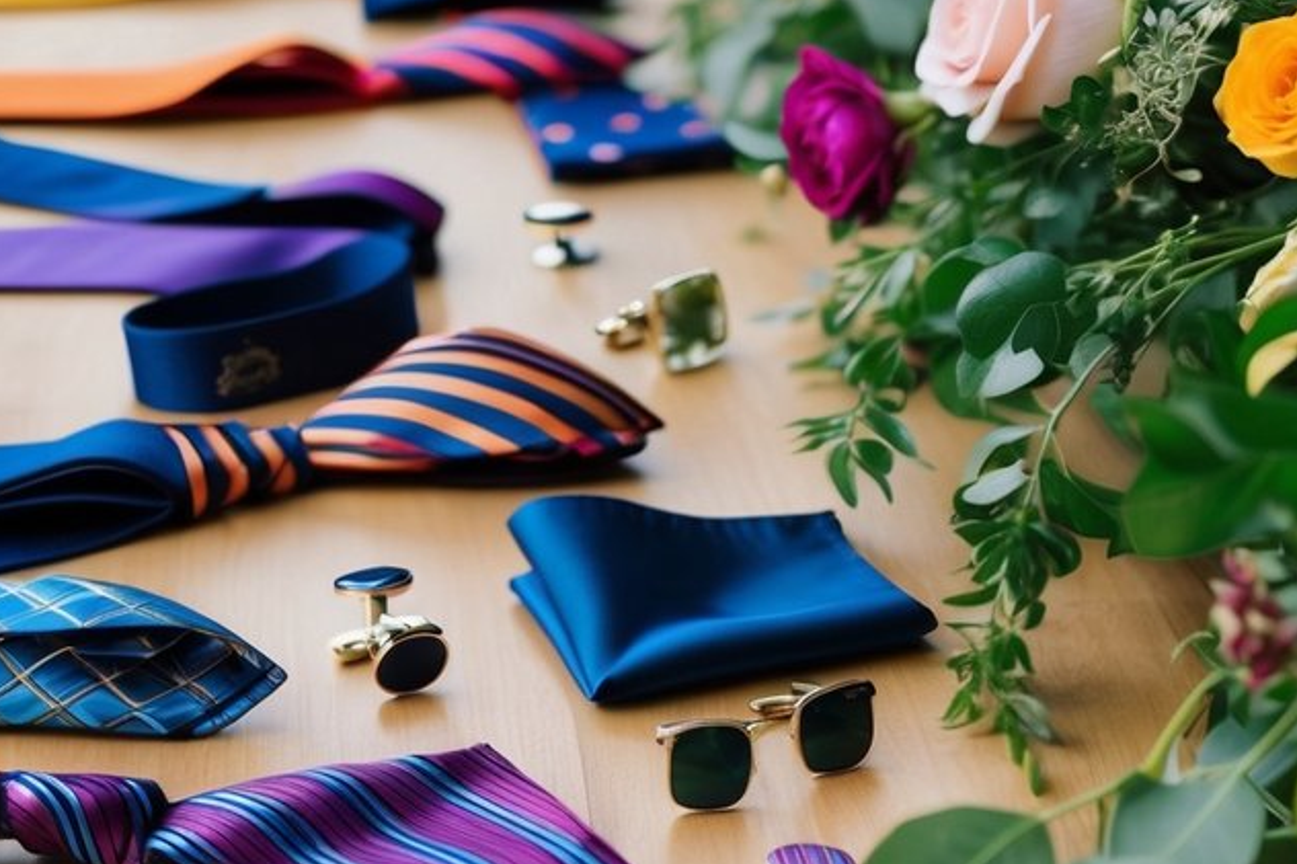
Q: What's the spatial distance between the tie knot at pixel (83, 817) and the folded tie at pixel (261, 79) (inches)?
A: about 27.1in
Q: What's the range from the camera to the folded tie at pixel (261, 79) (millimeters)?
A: about 1716mm
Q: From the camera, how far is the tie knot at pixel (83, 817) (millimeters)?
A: about 1074mm
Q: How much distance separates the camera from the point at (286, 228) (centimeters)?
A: about 153.6cm
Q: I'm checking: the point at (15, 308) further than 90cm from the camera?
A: yes
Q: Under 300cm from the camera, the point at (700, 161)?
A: yes
